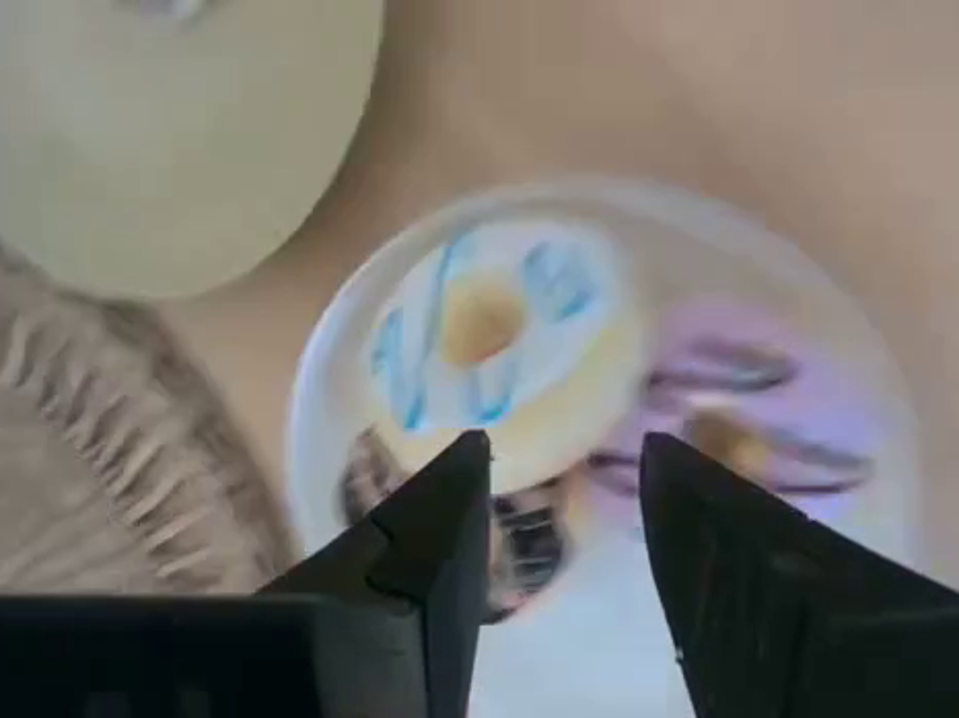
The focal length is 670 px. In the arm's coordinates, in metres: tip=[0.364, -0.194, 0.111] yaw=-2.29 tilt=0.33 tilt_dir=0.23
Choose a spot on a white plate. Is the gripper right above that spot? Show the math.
White plate: at (134, 132)
Spot straight below the gripper: (601, 411)
Gap right in the image ~ -0.178 m
Gap up in the image ~ 0.080 m
Image right, in the arm's axes = (cos(yaw), sin(yaw)) = (cos(-2.29), sin(-2.29)) = (-0.659, -0.752)
Image up, in the arm's axes = (-sin(yaw), cos(yaw)) = (0.752, -0.659)
Move = gap right * image right + gap up * image up = -0.178 * (-0.659, -0.752) + 0.080 * (0.752, -0.659) = (0.177, 0.081) m
Goal = tip + move = (0.364, -0.194) + (0.177, 0.081) = (0.541, -0.113) m
Distance to move = sqrt(0.177**2 + 0.081**2) = 0.195 m
Lined up (within 0.02 m)? 0.195 >= 0.02, so no
